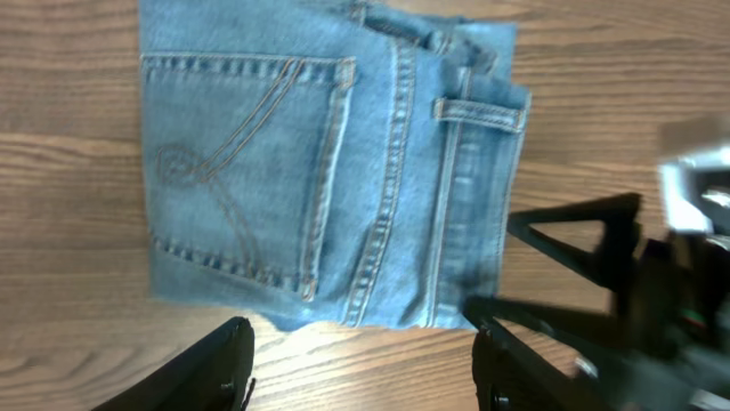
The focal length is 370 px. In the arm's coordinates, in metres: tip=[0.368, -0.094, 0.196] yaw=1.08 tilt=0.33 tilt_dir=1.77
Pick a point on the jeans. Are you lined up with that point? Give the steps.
Jeans: pixel (335, 107)
Spot straight below the gripper: (305, 207)
Offset right in the image ~ 0.019 m
Offset up in the image ~ 0.059 m
Image right, in the arm's axes = (cos(yaw), sin(yaw)) = (cos(1.08), sin(1.08)) = (0.471, 0.882)
Image up, in the arm's axes = (-sin(yaw), cos(yaw)) = (-0.882, 0.471)
Move = offset right * image right + offset up * image up = 0.019 * (0.471, 0.882) + 0.059 * (-0.882, 0.471) = (-0.043, 0.045) m
New position = tip + move = (0.368, -0.094) + (-0.043, 0.045) = (0.325, -0.049) m
Length of the move = sqrt((-0.043)**2 + 0.045**2) = 0.062 m
Lined up (within 0.02 m)? 0.062 >= 0.02, so no
